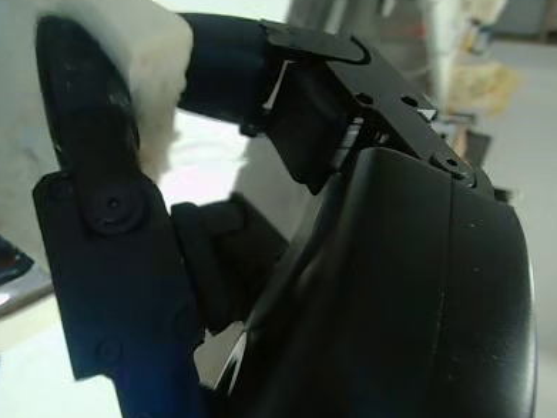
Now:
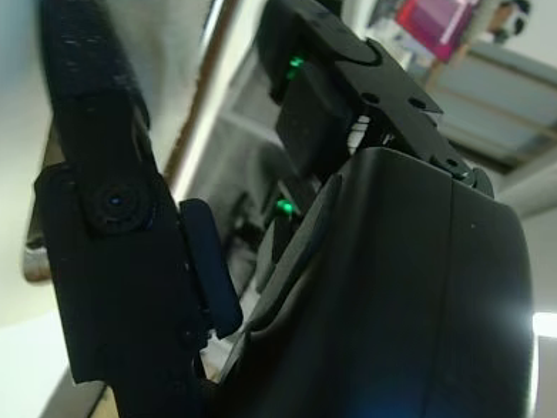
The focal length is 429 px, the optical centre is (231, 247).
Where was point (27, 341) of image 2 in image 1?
hidden
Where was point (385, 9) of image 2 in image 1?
out of view
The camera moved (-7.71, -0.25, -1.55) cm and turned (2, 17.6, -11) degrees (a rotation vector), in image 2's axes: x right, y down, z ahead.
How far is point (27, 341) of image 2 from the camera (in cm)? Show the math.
In image 1: hidden, so can't triangulate
Depth: about 46.8 cm
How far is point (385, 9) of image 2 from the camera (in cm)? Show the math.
In image 1: out of view, so can't triangulate
Depth: about 138.5 cm
